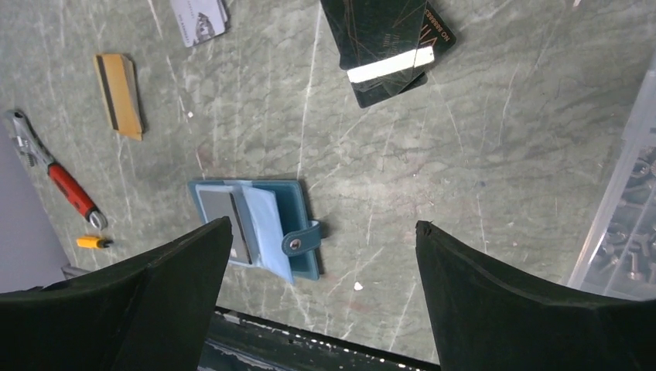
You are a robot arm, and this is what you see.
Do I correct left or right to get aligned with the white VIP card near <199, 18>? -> Left, judging by the image.
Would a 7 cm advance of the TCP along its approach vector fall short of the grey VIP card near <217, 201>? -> Yes
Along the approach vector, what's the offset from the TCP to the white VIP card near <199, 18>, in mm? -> 217 mm from the fingertips.
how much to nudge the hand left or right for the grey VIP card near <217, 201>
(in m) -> Roughly 0.12 m left for the grey VIP card near <217, 201>.
